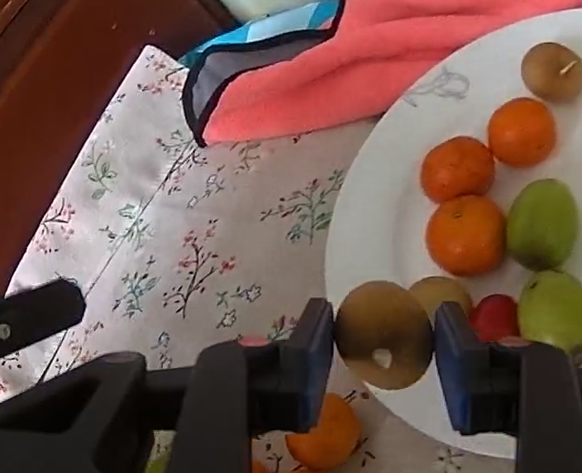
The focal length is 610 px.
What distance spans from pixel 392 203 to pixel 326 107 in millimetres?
92

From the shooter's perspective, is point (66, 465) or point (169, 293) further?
point (169, 293)

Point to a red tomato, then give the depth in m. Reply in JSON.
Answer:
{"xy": [494, 317], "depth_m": 0.208}

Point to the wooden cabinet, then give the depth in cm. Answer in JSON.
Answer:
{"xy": [1, 119], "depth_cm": 40.5}

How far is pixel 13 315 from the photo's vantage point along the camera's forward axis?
7.20 inches

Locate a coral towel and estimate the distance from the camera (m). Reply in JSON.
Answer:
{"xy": [373, 53], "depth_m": 0.321}

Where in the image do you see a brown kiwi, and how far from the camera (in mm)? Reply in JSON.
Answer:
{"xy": [385, 336], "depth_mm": 137}

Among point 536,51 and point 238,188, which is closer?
point 536,51

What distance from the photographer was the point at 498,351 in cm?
9.8

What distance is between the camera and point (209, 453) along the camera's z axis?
0.227 ft

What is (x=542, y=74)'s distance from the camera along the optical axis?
237mm

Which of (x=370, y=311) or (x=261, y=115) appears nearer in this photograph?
(x=370, y=311)

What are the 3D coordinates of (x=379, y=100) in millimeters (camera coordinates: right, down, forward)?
(48, -74, 328)

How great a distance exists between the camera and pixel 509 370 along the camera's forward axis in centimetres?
9.6

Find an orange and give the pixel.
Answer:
[325,431]

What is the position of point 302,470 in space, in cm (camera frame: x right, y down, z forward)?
(0.3, 9.1, 22.8)

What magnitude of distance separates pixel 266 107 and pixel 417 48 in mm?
100

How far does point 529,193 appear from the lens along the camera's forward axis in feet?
0.71

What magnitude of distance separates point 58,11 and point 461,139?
1.080 ft

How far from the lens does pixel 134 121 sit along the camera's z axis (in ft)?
1.48

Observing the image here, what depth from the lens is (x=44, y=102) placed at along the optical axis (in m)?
0.43

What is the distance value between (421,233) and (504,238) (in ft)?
0.16
